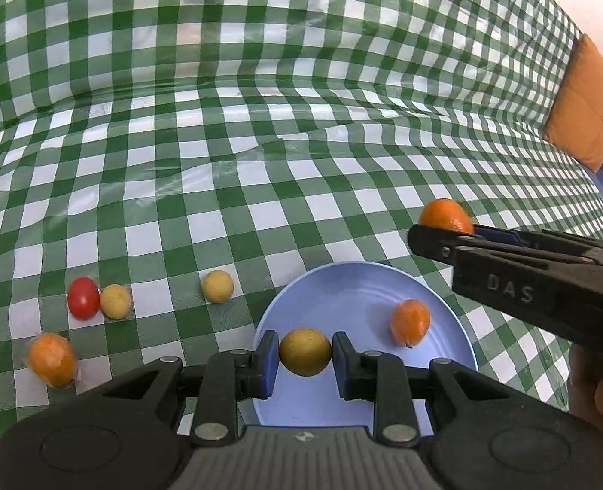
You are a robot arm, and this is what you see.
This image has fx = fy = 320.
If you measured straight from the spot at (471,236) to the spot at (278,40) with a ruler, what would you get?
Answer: Just about 413mm.
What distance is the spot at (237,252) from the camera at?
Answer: Roughly 287mm.
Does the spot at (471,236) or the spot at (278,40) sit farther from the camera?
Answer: The spot at (278,40) is the farther one.
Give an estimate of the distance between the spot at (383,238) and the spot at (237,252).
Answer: ~157mm
